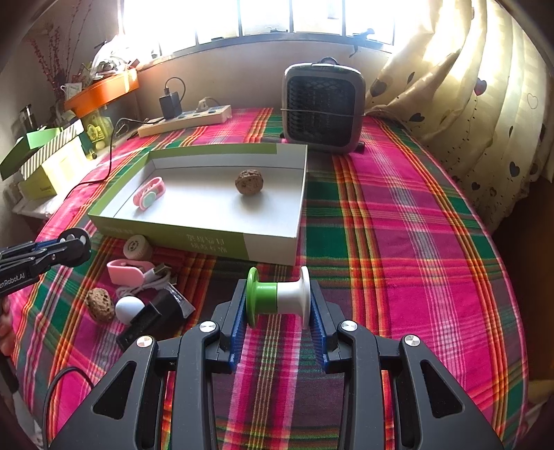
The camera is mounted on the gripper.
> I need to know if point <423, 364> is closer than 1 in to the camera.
Nope
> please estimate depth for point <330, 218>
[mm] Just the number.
204
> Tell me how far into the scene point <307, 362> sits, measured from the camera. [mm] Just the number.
119
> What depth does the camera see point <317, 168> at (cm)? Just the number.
26.9
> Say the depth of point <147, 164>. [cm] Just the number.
27.4
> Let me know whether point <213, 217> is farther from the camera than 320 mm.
Nope
